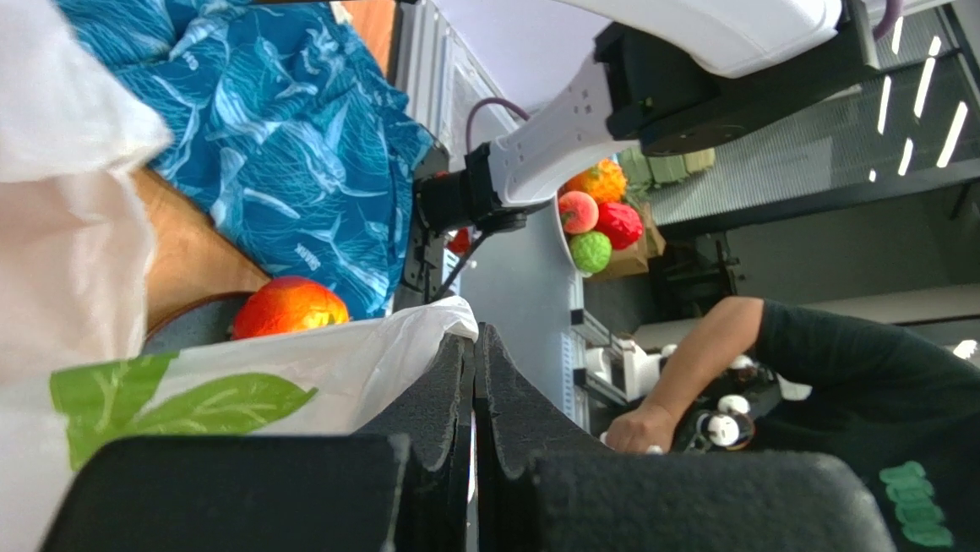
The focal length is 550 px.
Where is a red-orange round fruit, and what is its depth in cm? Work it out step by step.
Pixel: (295, 305)
Edge pixels: (240, 310), (338, 298)
Size in the image = √((338 − 240)² + (310 − 298)²) = 99 px
Actual size ≈ 5.9 cm
Distance = focal length × actual size ÷ size in the image = 550 × 5.9 ÷ 99 = 32.8 cm
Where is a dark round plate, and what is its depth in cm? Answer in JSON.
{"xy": [197, 326], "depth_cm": 33.4}
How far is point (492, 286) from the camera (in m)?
0.739
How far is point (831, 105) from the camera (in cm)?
401.7
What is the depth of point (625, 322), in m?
4.265
